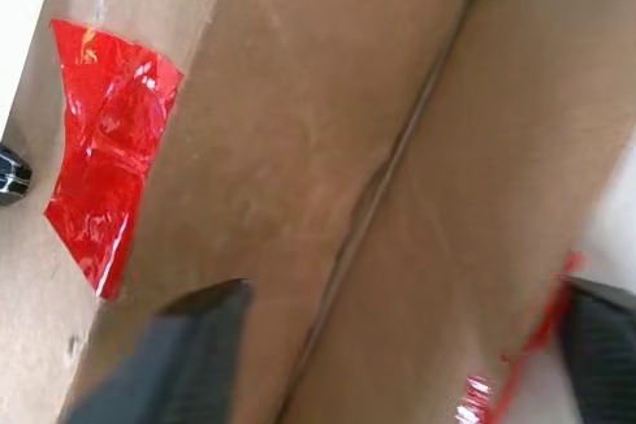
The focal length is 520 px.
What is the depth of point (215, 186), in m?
0.098
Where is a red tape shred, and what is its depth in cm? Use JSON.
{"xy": [119, 85], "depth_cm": 9.5}
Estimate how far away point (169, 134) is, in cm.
8.8
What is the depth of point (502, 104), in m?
0.108
